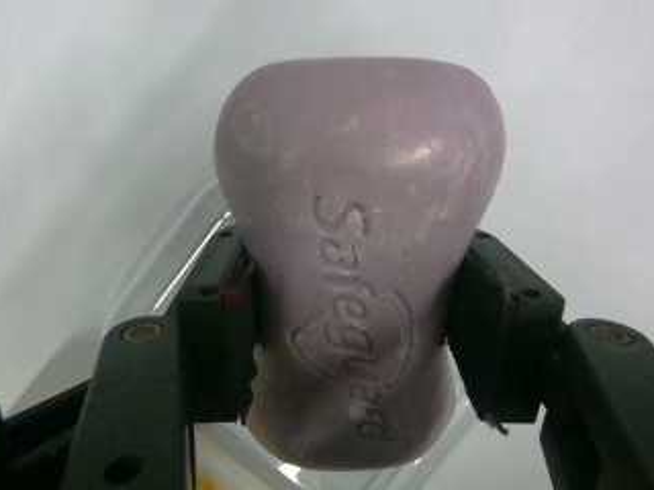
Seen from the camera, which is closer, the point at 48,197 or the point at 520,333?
the point at 520,333

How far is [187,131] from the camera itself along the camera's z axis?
172 mm

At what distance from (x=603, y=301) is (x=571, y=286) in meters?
0.01

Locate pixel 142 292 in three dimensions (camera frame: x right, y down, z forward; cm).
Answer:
(-7.6, 2.0, 17.8)

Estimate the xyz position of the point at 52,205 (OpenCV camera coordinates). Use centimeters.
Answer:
(-11.1, -1.6, 17.4)

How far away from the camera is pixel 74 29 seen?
16.8 cm

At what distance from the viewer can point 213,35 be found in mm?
169

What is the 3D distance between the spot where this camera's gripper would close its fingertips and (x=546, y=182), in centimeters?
10.9

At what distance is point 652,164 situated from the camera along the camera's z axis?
0.586 ft

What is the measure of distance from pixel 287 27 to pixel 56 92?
9.4 cm

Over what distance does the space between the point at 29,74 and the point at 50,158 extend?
3.3 centimetres

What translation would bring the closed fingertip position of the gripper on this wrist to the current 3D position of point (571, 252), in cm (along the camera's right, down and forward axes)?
(9.3, -0.5, 6.7)

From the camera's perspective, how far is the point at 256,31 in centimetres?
16.9

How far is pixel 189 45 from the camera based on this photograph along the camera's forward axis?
16.9 cm

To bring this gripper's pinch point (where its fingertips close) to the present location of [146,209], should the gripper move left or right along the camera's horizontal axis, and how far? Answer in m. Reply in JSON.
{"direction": "left", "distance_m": 0.077}

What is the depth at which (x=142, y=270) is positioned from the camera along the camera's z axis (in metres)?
0.18

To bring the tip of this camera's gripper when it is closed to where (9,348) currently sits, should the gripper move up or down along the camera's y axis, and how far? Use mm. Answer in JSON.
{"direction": "down", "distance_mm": 36}

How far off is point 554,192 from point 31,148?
20.9 centimetres

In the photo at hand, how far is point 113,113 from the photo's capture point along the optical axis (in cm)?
17.1

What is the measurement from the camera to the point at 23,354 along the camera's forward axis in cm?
18.0

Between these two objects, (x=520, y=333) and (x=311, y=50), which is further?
(x=311, y=50)

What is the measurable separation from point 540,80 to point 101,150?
0.17 metres

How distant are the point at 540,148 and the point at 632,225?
1.93 inches

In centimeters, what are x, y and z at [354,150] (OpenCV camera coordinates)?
(0.4, -1.4, 6.5)
